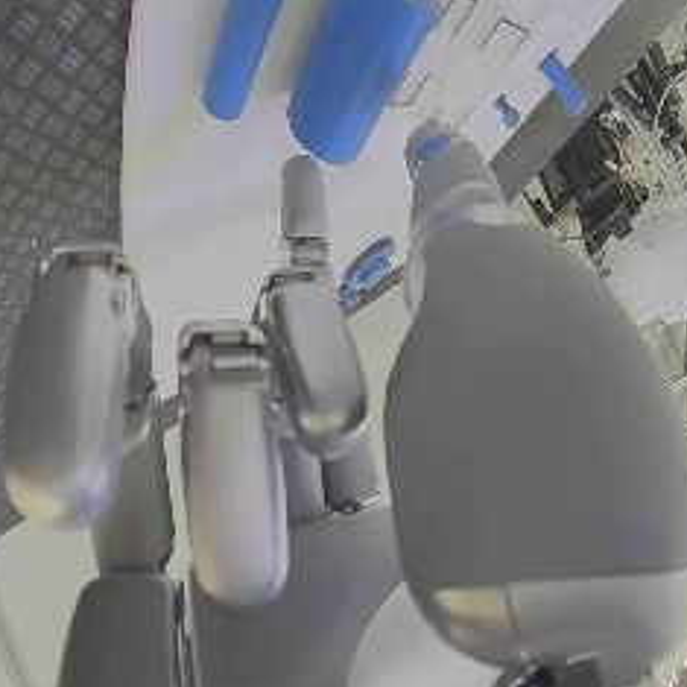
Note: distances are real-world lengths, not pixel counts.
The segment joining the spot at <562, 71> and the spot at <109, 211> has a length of 29.9cm.
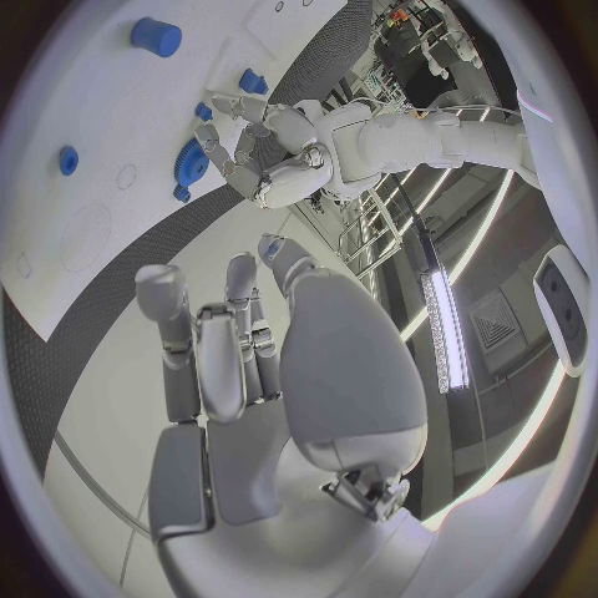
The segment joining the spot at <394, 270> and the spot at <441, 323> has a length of 198.1cm.
